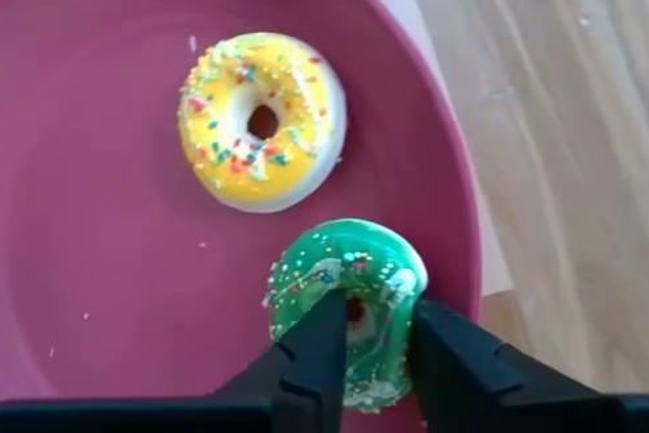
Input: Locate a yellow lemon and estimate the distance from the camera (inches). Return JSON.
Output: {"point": null, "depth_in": null}
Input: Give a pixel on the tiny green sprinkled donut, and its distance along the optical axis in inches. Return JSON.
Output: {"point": [350, 292], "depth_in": 3.9}
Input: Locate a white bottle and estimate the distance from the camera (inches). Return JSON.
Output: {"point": null, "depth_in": null}
